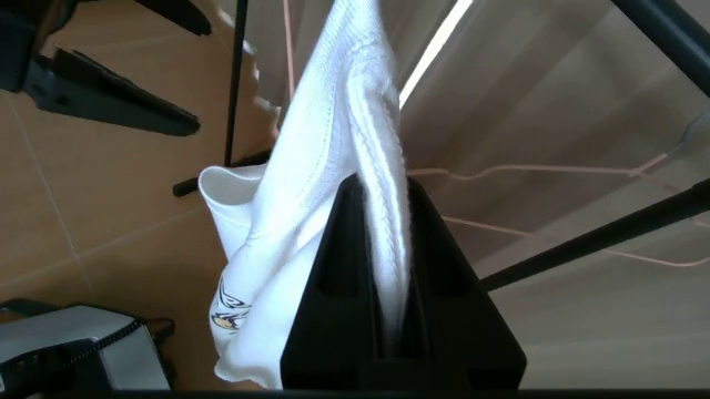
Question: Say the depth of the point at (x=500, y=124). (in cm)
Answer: 65.9 centimeters

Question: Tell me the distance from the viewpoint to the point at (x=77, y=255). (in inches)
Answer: 41.3 inches

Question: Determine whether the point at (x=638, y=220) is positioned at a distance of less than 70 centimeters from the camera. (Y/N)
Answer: Y

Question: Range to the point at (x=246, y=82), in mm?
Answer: 1476 millimeters

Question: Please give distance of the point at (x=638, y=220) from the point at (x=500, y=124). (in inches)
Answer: 15.3 inches

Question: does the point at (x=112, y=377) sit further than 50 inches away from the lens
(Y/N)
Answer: N

